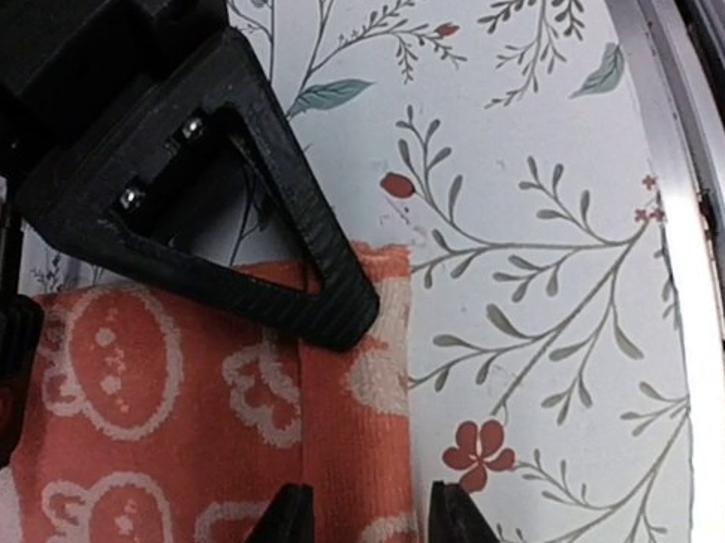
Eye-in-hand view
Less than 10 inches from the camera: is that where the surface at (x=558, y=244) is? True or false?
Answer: True
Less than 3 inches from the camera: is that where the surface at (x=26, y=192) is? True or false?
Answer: False
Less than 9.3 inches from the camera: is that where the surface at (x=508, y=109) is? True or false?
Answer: True
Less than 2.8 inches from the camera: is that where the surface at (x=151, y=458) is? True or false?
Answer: False
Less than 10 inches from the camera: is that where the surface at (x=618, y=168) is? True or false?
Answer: True
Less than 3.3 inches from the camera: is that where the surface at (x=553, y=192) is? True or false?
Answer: False
